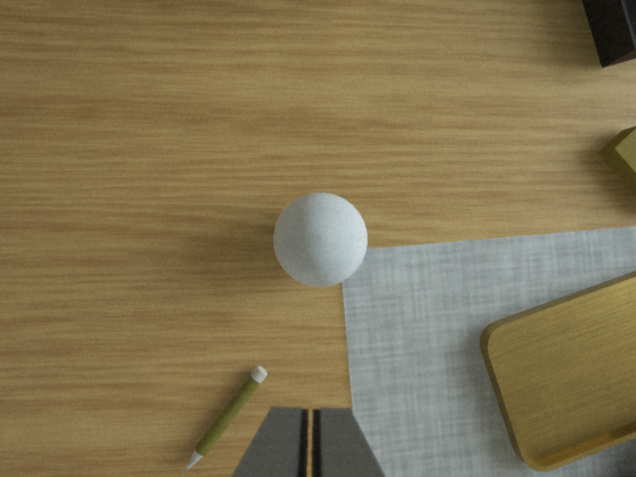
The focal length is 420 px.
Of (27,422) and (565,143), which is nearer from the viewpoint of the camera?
(27,422)

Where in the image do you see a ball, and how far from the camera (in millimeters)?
[320,239], 268 millimeters

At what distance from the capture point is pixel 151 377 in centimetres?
32.4

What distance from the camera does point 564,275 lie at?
34.9cm

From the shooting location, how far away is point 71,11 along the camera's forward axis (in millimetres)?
324

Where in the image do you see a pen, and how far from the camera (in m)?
[228, 414], 0.318 m

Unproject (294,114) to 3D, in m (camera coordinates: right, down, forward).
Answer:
(-0.019, -0.098, 0.336)

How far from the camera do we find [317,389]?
333mm

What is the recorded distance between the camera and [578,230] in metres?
0.351

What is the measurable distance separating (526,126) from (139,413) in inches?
15.11

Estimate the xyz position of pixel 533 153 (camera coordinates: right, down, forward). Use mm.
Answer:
(178, -70, 350)

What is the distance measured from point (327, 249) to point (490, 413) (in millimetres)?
204

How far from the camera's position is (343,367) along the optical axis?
335mm

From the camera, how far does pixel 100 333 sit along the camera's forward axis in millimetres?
322

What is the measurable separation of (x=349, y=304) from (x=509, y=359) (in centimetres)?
13.7

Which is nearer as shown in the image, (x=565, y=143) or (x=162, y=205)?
(x=162, y=205)

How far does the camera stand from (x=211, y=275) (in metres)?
0.329

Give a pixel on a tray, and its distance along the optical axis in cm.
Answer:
(566, 374), 34.5 cm

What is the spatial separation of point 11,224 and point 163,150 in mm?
126
